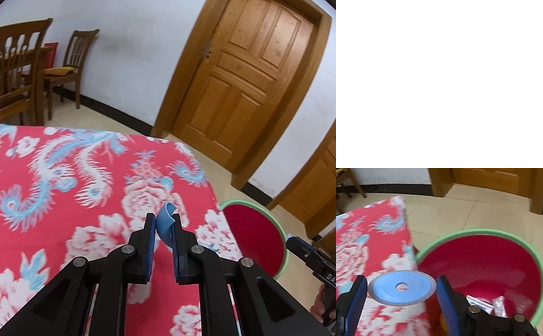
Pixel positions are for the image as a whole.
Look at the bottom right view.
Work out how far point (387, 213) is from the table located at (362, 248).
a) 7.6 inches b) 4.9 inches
b

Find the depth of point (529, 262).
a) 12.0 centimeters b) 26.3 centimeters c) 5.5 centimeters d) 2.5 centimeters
b

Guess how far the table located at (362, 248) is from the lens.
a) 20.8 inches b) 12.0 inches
b

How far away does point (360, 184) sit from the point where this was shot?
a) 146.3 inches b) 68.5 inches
b

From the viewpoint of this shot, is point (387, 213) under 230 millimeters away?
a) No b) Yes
a

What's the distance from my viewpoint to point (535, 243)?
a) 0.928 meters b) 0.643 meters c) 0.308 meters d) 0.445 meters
a

